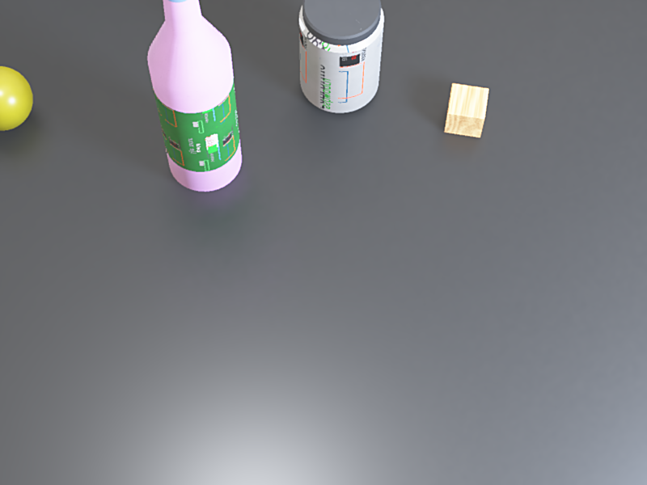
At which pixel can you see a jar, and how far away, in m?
(340, 52), 1.209 m

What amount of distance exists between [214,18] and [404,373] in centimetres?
46.5

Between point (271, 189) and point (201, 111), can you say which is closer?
point (201, 111)

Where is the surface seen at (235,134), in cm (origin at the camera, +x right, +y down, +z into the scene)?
(-8.7, -10.7, 121.9)

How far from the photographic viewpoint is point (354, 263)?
123.3cm

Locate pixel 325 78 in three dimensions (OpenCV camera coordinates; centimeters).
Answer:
(0.2, -16.8, 125.4)

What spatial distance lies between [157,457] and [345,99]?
41.9cm

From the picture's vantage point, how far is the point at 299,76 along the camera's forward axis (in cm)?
133.4

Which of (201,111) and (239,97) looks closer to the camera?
(201,111)

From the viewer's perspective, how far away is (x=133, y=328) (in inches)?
47.23

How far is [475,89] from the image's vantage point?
4.207 ft

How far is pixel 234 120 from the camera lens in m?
1.195

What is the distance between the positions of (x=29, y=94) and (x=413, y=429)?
52.4 centimetres

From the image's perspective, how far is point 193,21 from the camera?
1054 millimetres

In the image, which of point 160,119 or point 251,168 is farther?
point 251,168

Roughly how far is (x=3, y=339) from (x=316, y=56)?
0.416m

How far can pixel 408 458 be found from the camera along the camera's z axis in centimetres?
114.3

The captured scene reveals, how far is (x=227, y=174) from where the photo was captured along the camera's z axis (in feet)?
4.123
